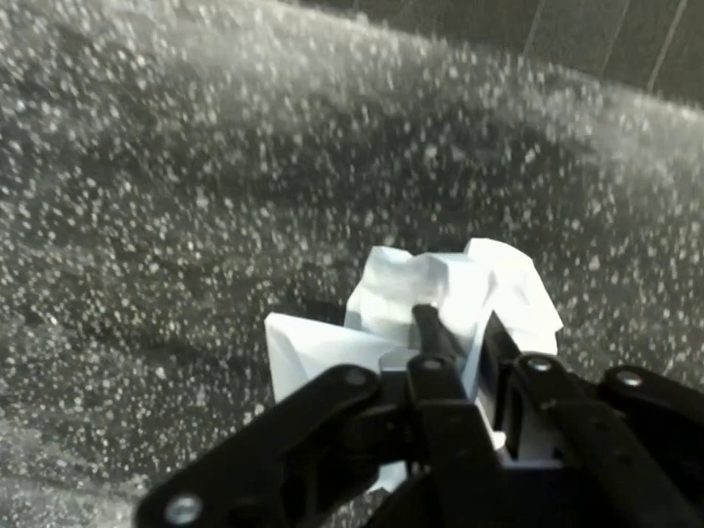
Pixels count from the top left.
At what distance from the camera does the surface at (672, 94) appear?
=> about 16.3 centimeters
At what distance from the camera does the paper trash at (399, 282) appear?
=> about 17.1 centimeters
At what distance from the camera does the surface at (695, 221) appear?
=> about 17.3 centimeters
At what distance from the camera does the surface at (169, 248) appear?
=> about 19.1 centimeters
